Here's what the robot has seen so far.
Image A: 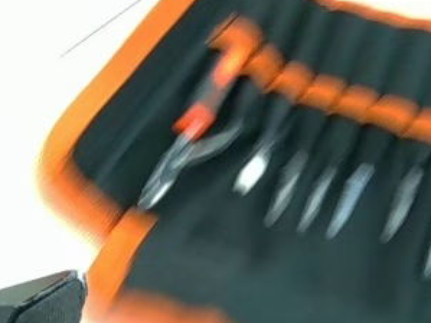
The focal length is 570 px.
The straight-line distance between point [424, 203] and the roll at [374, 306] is 4.9 centimeters.
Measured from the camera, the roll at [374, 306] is 18.2 centimeters away.
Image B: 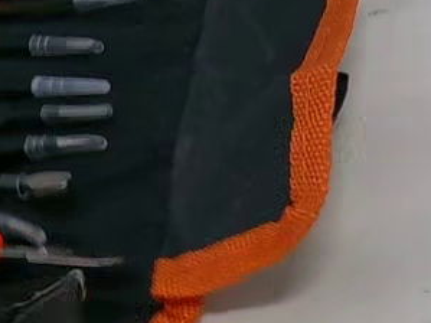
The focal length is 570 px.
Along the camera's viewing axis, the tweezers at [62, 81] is 17.7 centimeters out.
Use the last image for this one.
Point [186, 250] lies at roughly 13.7 centimeters from the camera.
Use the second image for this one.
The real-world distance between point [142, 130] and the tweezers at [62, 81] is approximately 3.3 centimeters.
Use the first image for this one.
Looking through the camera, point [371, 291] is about 18.6 centimeters away.
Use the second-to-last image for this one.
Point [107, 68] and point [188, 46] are 3.6 centimeters apart.
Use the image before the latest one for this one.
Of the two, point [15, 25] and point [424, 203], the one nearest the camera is point [424, 203].
